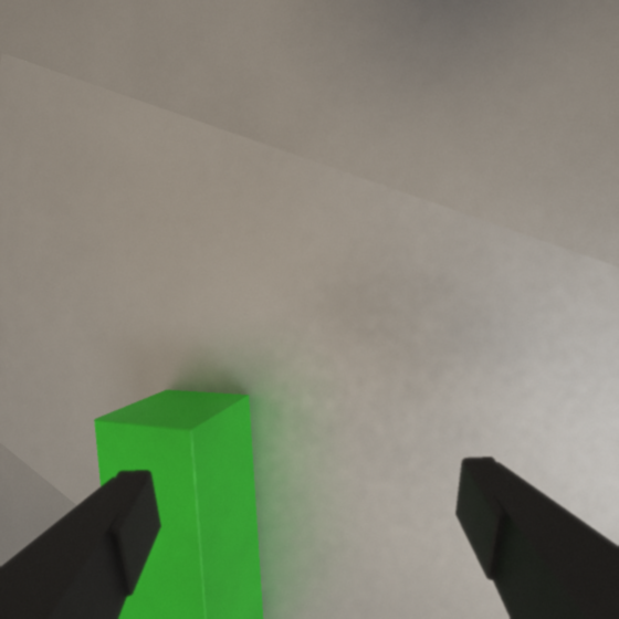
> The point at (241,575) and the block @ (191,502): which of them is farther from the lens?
the point at (241,575)
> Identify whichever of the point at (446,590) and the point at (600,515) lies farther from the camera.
the point at (446,590)
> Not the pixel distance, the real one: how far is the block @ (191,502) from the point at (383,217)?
roughly 12.9 cm
